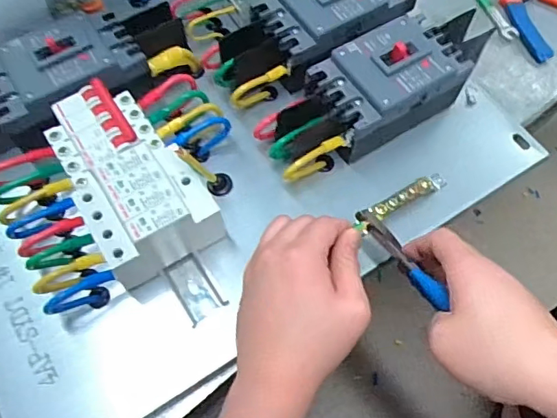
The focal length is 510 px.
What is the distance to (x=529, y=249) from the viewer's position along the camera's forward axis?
0.904 metres

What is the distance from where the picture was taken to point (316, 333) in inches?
12.95

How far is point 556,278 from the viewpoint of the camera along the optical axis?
0.870 m

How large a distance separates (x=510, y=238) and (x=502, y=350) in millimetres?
669

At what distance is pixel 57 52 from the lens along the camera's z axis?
432 millimetres

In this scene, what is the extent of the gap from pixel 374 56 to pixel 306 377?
26.8cm

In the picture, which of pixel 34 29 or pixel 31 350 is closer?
pixel 31 350

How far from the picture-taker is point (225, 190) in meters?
0.452

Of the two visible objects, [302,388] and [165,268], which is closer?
[302,388]

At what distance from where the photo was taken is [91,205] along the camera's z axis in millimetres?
383

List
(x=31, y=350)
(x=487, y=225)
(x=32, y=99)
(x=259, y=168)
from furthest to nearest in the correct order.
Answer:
(x=487, y=225), (x=259, y=168), (x=32, y=99), (x=31, y=350)

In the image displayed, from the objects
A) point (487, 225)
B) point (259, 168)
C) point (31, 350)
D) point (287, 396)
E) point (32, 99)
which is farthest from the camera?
point (487, 225)

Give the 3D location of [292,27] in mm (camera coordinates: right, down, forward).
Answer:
(13, -164, 463)

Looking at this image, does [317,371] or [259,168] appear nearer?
[317,371]

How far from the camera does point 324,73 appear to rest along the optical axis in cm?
44.0

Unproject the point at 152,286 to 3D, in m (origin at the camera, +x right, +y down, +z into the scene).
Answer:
(-0.100, 0.061, 0.405)

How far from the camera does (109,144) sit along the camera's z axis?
38.7 centimetres

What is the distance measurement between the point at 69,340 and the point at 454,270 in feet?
0.937

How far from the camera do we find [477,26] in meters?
0.571

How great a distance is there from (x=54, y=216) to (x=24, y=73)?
0.401ft

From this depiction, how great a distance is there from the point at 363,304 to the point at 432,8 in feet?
1.283

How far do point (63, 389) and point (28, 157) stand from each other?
8.13 inches

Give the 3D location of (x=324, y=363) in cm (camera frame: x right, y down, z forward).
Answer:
(3.0, 10.0, 32.9)
